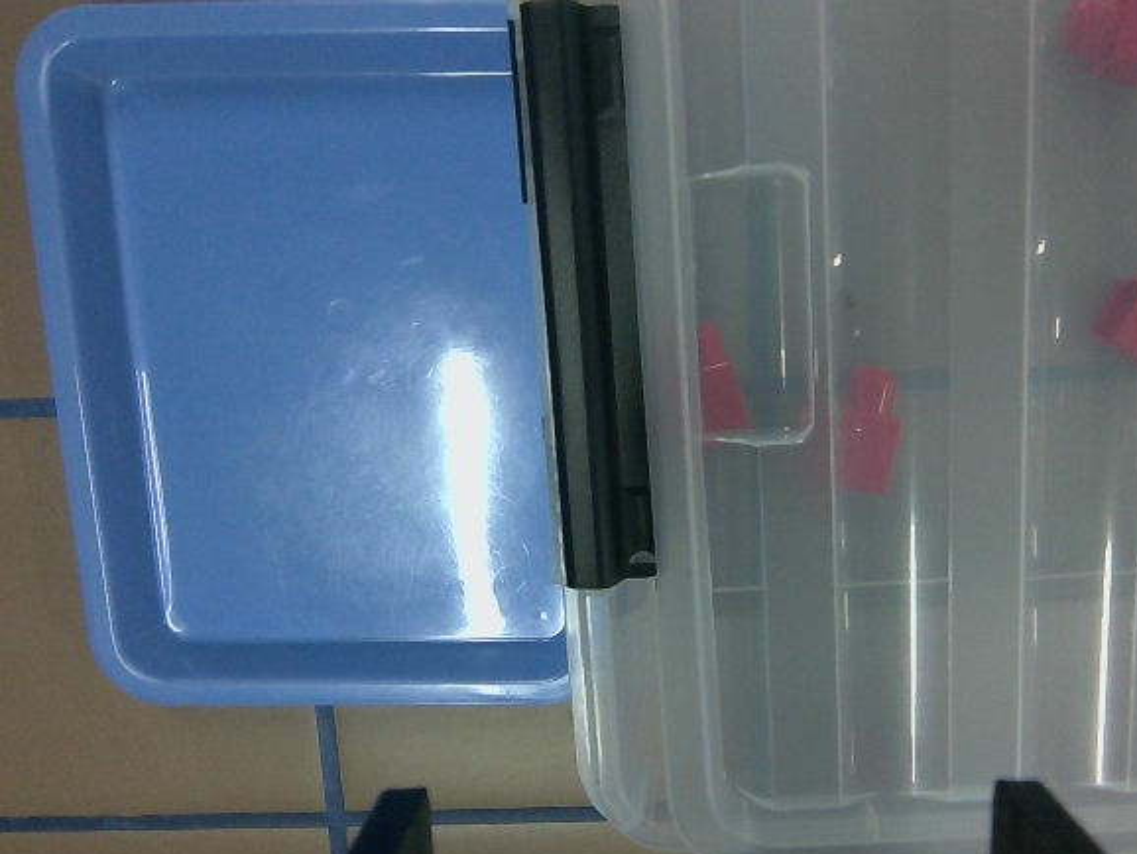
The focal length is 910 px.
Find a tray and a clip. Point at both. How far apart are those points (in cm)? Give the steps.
Tray: pixel (296, 394), depth ≈ 45.5 cm
Clip: pixel (591, 296), depth ≈ 27.1 cm
Difference in the image plane ≈ 15.6 cm
Depth difference = 45.5 - 27.1 = 18.4 cm
Straight-line distance = √(difference in the image plane² + depth difference²) = √(15.6² + 18.4²) = 24.1 cm
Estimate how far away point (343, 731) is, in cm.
49.4
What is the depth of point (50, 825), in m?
0.511
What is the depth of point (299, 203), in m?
0.435
